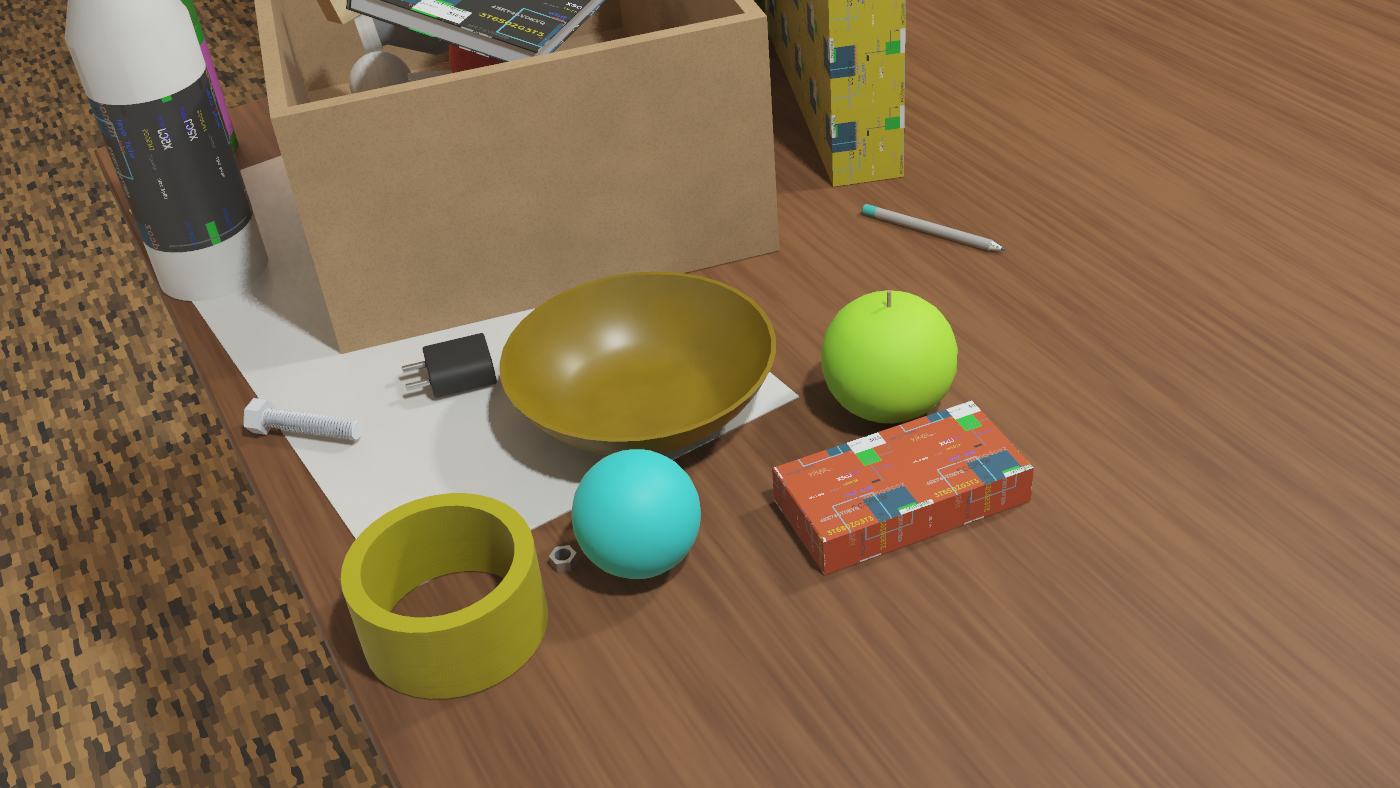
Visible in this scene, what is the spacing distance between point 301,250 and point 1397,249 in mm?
744

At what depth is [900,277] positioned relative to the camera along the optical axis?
939mm

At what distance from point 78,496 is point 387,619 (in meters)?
1.475

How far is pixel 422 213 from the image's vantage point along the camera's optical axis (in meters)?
0.878

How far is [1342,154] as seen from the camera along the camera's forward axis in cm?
101.3

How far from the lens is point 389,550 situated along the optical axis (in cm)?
72.7

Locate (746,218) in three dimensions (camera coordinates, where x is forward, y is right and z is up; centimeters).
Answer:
(95.1, 3.1, 11.7)

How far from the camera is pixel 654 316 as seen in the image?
889 mm

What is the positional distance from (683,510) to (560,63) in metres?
0.296

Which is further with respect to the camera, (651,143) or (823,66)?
(823,66)

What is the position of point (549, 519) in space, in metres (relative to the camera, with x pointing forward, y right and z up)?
(0.785, -0.083, -0.069)

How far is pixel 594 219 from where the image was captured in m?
0.917

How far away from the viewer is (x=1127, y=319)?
2.902ft

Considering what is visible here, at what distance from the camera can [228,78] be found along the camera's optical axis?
2.963 m

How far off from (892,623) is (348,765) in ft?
3.392

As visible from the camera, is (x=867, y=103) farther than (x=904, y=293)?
Yes

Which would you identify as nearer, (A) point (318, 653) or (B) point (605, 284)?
(B) point (605, 284)
